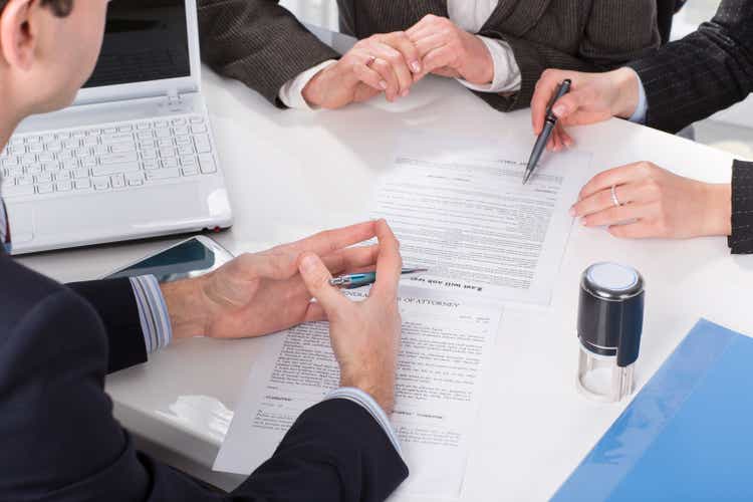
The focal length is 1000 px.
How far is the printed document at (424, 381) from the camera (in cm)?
110.8
